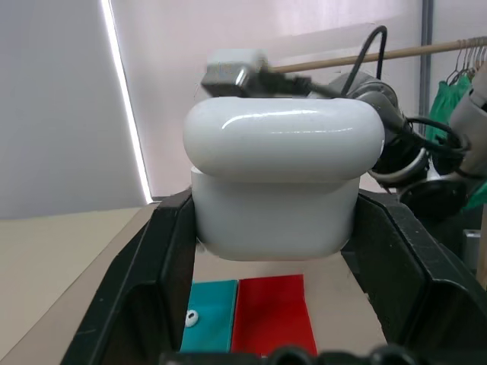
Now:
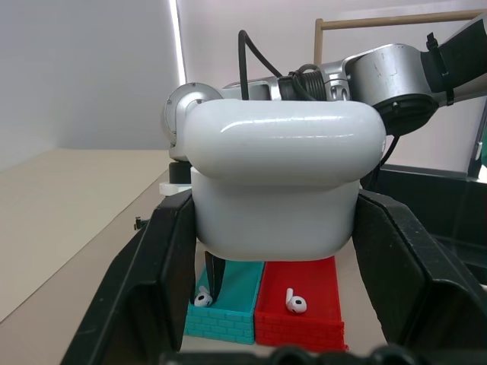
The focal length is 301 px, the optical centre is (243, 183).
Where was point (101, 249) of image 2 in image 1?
[48, 346]
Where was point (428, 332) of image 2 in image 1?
on the gripper
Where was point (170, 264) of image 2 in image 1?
on the gripper
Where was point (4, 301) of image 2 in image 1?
out of view
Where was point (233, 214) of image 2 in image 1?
moved
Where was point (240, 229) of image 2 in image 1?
moved
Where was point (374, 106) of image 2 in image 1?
hidden
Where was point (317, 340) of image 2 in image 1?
out of view
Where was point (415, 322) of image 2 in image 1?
on the gripper
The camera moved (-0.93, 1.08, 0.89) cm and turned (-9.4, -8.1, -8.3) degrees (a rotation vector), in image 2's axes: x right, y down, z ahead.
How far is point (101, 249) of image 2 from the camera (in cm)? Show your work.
Same point in image 1: (48, 346)
Lens distortion: small
With the camera's turn undone = (48, 346) rotated by (9.4, 8.1, 8.3) degrees = (98, 255)
Disparity in y = 255 - 249 = 6 px, too small to triangulate
Depth: about 34.4 cm
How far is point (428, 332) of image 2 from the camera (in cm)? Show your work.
Same point in image 1: it moves with the camera, so can't triangulate
Depth: about 6.4 cm
